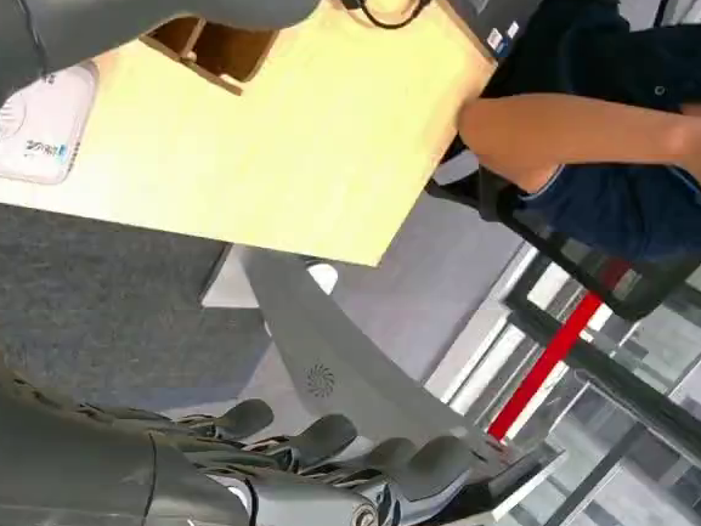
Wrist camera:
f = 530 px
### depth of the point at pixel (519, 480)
1.14 metres

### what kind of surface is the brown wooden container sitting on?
it's on a pale yellow, wood-like tabletop.

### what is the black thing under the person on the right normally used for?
sitting on

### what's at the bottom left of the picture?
it's a dark grey robot hand with jointed fingers.

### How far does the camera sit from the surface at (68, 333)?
1.41 metres

